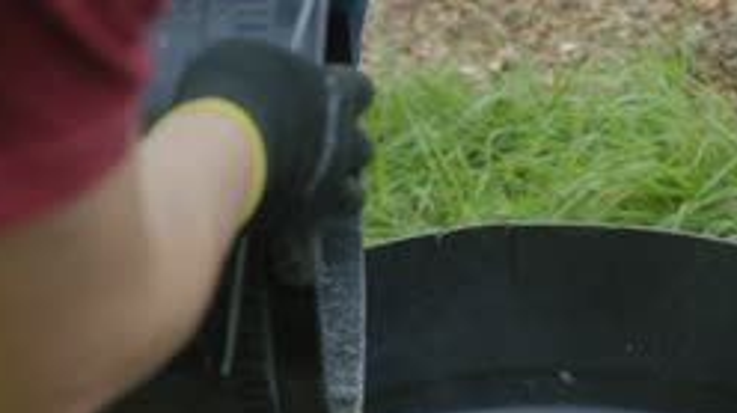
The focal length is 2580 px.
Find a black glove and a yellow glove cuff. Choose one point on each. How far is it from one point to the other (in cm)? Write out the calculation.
Black glove: pixel (292, 138), depth ≈ 152.9 cm
Yellow glove cuff: pixel (251, 135), depth ≈ 148.6 cm
Gap in the image plane ≈ 2.0 cm
Depth gap = 152.9 - 148.6 = 4.3 cm
Straight-line distance = √(gap in the image plane² + depth gap²) = √(2.0² + 4.3²) = 4.7 cm
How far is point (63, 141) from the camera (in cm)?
127.8
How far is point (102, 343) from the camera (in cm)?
136.1
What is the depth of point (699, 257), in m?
2.10
